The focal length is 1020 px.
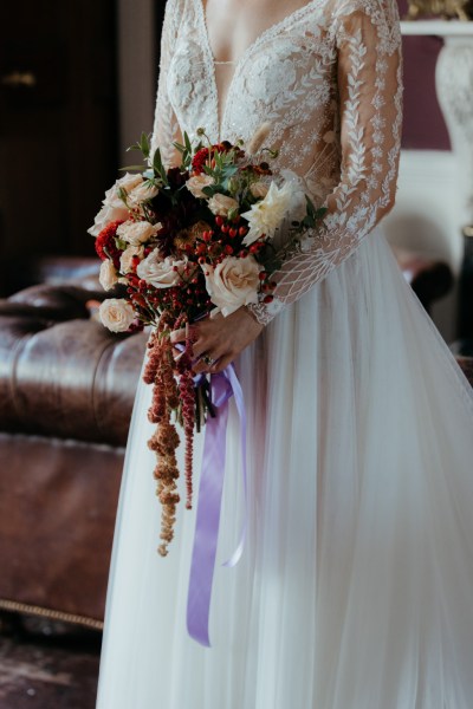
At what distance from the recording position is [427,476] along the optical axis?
1833 millimetres

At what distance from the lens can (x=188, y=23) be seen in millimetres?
1943

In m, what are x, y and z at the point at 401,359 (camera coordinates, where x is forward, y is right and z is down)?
(1.84, 0.30, 0.01)

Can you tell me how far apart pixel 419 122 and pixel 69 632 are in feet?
11.6

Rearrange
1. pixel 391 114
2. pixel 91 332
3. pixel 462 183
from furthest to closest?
pixel 462 183, pixel 91 332, pixel 391 114

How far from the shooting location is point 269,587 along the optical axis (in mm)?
1823

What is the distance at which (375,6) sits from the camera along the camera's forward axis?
5.54ft

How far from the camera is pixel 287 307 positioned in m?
1.81

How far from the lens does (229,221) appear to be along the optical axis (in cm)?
160

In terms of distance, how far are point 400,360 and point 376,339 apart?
0.06 meters

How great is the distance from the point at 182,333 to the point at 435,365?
1.72ft

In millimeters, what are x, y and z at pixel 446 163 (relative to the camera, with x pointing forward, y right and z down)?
(5312, 1093, -994)

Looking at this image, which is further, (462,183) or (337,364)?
(462,183)

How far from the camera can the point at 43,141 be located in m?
5.71

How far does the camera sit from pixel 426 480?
183cm

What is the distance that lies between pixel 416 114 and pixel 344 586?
3.99 meters

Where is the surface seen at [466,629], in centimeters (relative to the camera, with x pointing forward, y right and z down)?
(183, 41, 49)

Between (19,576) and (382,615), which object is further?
(19,576)

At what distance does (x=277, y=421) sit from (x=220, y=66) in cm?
66

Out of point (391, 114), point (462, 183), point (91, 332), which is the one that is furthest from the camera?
point (462, 183)

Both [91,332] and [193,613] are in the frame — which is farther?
[91,332]

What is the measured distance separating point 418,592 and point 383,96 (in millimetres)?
863

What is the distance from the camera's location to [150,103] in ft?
20.5
